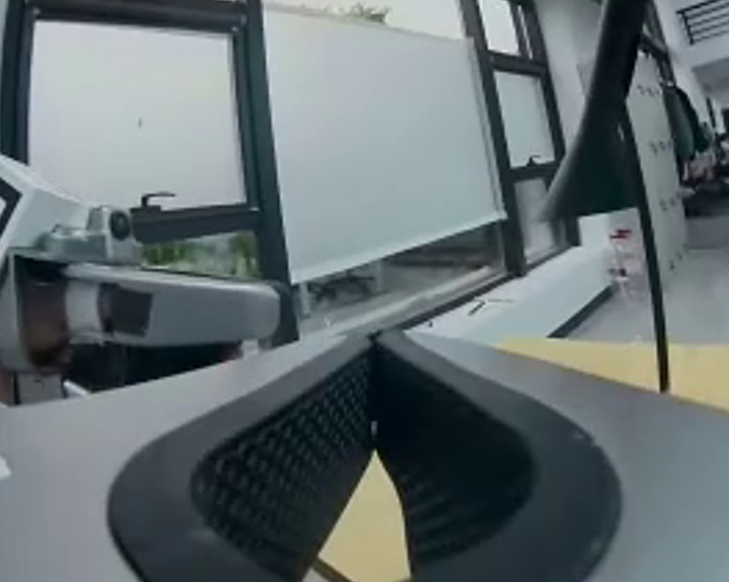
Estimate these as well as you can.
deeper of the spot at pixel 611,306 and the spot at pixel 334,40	The spot at pixel 611,306
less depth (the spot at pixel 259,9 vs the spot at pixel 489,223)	The spot at pixel 259,9
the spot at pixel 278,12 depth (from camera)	156 cm
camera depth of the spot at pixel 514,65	258 cm
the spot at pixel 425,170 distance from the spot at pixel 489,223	64 cm
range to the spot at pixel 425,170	219 cm
